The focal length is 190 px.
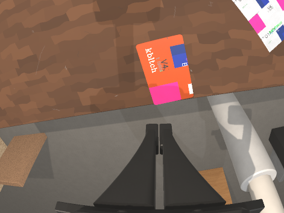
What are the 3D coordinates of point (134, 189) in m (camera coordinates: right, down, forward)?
(-0.004, 0.041, 0.088)

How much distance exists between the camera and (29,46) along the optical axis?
0.21m

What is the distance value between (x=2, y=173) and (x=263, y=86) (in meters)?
1.56

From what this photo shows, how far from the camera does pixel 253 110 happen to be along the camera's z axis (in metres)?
1.16

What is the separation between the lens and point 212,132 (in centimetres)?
128.8

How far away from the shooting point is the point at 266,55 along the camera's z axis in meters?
0.20

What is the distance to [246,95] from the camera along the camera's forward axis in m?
1.09

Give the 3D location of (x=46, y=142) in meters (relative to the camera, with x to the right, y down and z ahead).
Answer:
(-0.810, 0.301, 1.448)

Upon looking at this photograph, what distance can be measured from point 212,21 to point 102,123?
1.17 m

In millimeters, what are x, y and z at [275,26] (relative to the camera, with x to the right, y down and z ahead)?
(161, -99, 177)

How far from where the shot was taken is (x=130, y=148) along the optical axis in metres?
1.42

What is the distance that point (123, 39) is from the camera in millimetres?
205

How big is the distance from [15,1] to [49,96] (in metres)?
0.14

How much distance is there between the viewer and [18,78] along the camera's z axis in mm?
237

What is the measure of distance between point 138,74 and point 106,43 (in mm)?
54

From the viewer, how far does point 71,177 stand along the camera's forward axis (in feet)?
5.69
